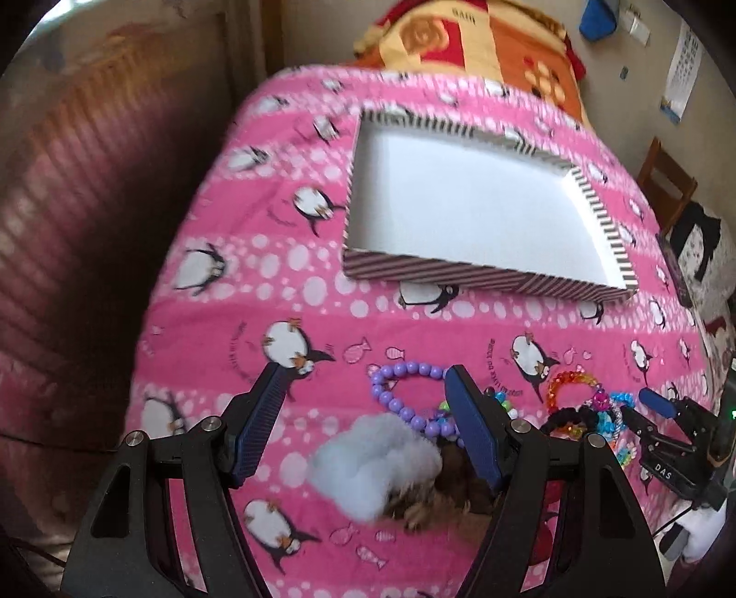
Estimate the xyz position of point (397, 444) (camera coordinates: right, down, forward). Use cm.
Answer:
(1.6, 6.8, 12.2)

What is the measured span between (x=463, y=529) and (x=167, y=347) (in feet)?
0.80

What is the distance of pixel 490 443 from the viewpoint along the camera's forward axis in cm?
6.8

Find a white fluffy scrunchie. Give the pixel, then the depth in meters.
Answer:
[372,465], 0.104 meters

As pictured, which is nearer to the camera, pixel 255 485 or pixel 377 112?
pixel 255 485

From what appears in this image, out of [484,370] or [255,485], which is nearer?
[255,485]

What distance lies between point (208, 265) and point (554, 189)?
1.419ft

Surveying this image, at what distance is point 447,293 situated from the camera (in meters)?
0.22

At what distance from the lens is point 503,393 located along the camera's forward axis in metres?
0.18

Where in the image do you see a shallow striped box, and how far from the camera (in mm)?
[483,275], 204 mm

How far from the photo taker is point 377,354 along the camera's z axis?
19.8 centimetres

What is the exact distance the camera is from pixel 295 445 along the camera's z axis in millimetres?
164

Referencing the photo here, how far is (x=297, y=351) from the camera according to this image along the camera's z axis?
194mm

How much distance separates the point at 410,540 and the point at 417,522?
80 mm

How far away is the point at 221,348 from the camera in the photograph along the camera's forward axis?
0.19 meters

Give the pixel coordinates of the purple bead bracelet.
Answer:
(405, 391)

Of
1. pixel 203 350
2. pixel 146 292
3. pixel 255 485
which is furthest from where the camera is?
pixel 146 292

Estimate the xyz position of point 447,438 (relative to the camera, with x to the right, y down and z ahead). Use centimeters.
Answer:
(5.1, 8.4, 15.5)

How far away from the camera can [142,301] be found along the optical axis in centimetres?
31.0

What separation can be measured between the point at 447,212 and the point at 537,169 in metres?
0.21
